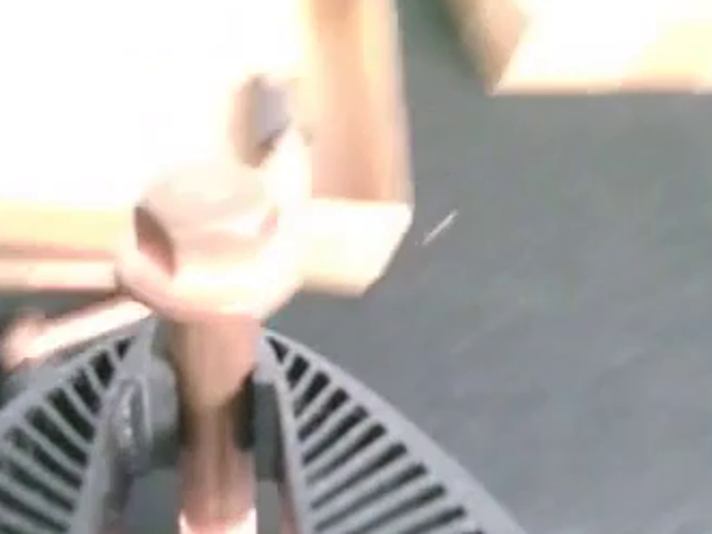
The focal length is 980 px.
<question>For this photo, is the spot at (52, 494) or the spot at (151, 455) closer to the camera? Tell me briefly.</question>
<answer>The spot at (52, 494) is nearer.</answer>
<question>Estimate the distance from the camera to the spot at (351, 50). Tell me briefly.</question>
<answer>Maybe 39.5 cm.</answer>
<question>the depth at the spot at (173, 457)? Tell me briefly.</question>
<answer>Close to 12.7 cm.</answer>
